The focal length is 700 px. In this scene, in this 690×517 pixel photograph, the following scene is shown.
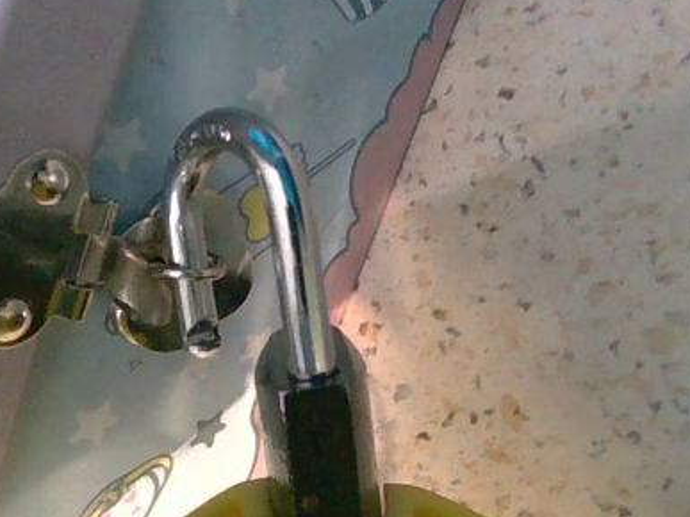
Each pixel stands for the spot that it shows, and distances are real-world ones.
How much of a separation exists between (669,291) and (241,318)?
0.201 ft

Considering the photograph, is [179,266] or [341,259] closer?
[179,266]

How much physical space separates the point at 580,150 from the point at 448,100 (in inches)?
1.00

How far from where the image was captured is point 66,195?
7.4 centimetres

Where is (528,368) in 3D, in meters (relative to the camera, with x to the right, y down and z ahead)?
(0.028, 0.017, 0.107)

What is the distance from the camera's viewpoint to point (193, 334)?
0.091m

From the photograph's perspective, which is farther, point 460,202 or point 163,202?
point 460,202

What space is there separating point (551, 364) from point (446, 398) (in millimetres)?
19

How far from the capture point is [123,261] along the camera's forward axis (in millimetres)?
82

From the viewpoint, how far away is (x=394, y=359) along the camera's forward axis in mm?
121

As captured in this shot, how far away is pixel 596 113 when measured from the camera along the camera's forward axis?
105mm

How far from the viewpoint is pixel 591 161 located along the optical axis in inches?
4.12

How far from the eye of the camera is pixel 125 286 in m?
0.083

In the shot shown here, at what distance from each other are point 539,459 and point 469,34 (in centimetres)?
7.0

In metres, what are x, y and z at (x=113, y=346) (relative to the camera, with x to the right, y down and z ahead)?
(-0.031, 0.012, 0.091)

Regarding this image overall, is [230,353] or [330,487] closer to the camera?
[330,487]

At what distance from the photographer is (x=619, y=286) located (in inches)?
3.94

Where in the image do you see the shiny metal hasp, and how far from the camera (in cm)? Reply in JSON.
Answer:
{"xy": [27, 262], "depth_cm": 7.3}

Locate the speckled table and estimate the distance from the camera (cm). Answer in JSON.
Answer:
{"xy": [687, 280], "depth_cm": 9.5}
